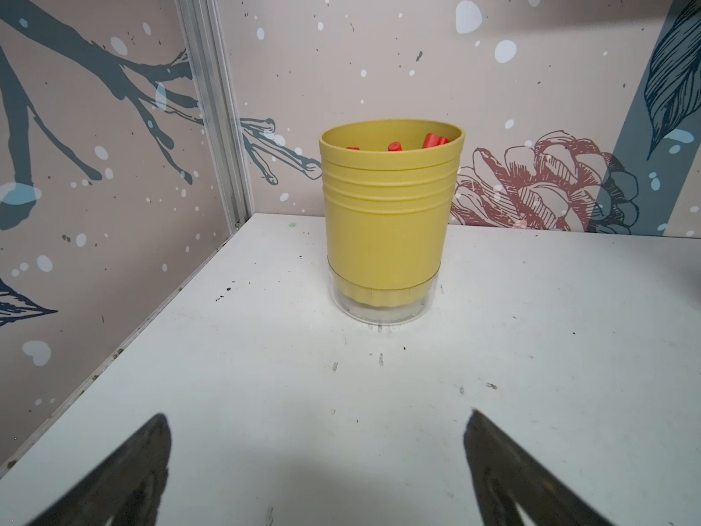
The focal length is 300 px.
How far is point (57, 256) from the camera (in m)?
0.28
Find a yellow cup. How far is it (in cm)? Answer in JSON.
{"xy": [388, 192], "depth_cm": 21.1}
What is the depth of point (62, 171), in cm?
28.3
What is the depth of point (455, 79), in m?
0.40
